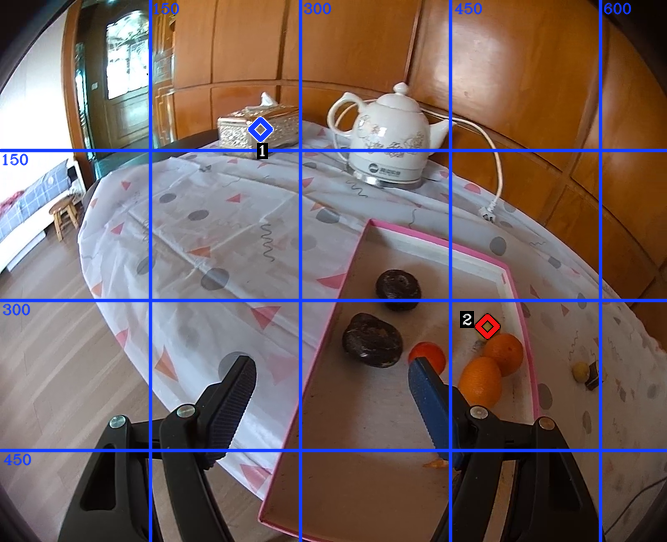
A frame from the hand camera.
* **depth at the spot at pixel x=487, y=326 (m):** 0.204
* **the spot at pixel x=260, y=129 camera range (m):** 0.418
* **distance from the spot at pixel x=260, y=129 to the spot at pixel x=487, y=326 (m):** 0.500
